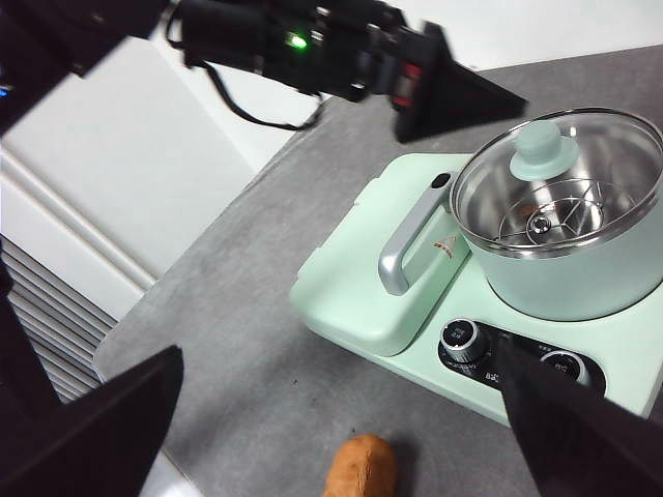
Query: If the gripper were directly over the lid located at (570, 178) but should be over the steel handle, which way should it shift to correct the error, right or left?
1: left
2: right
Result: 1
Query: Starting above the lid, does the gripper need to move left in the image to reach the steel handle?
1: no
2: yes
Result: 2
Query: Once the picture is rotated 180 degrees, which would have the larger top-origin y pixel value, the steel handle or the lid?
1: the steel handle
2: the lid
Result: 2
